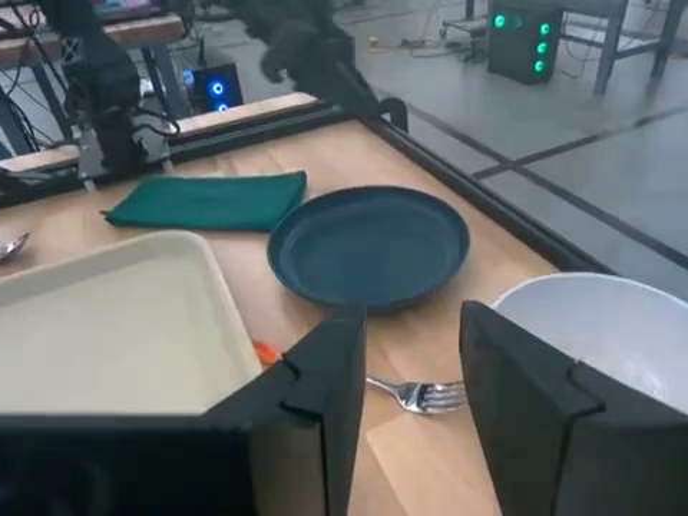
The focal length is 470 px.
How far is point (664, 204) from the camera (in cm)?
207.5
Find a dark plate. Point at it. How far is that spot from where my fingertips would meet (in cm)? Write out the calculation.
Where the fingertips would meet: pixel (412, 337), depth ≈ 10.9 cm
Dark plate: pixel (369, 248), depth ≈ 49.8 cm
Forward = object depth - fingertip depth = 49.8 - 10.9 = 38.9 cm
Right of the fingertips ≈ -0.9 cm
Down from the fingertips ≈ -2.8 cm
Straight-line distance = sqrt(forward^2 + right^2 + down^2) = sqrt(38.9^2 + (-0.9)^2 + (-2.8)^2) = 39.0 cm
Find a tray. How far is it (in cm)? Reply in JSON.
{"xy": [103, 334], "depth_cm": 42.4}
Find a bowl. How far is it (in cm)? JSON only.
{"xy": [622, 327], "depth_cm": 32.6}
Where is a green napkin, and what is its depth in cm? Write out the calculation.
Pixel: (205, 202)
Opposite edges: (113, 208), (299, 199)
Size in the image = sqrt((299 - 113)^2 + (208 - 199)^2) = 186 px
True size ≈ 24.5 cm
Distance = focal length * true size / size in the image = 470 * 24.5 / 186 = 61.9 cm
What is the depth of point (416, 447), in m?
0.317
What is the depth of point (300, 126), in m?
0.781
